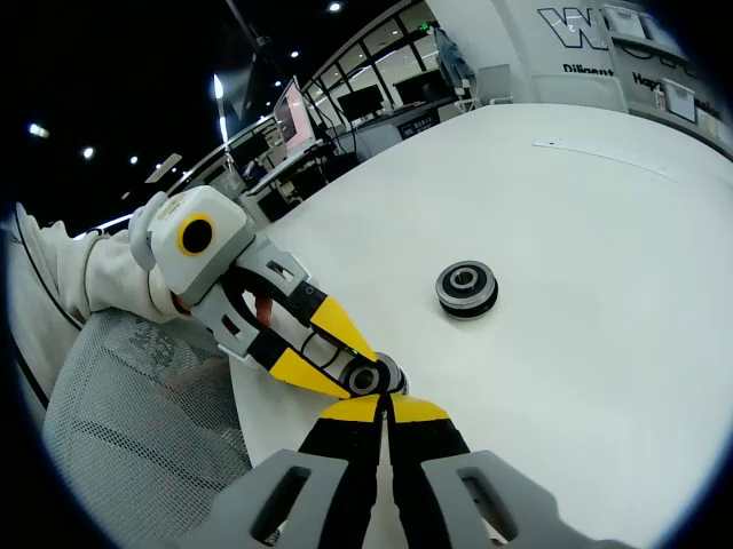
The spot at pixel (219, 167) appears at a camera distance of 4165 millimetres.
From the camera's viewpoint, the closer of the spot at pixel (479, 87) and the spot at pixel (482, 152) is the spot at pixel (482, 152).
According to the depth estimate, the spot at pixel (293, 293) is 147 millimetres from the camera.
